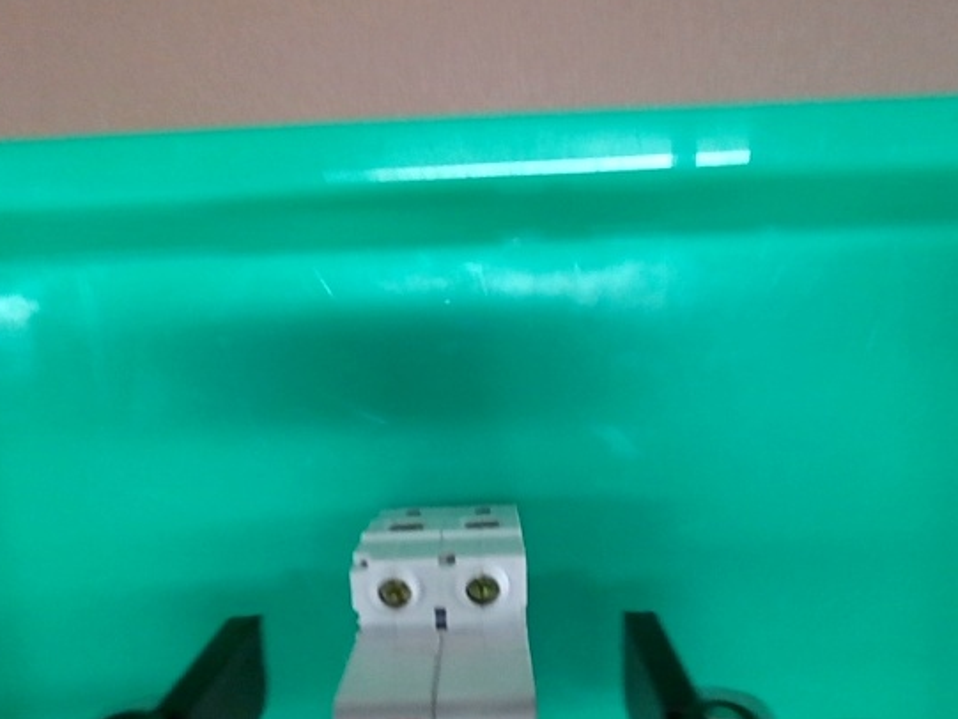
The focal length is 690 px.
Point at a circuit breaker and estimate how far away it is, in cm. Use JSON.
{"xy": [436, 654], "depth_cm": 13.3}
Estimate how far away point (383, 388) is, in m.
0.18
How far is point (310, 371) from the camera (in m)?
0.18
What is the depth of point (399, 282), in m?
0.17
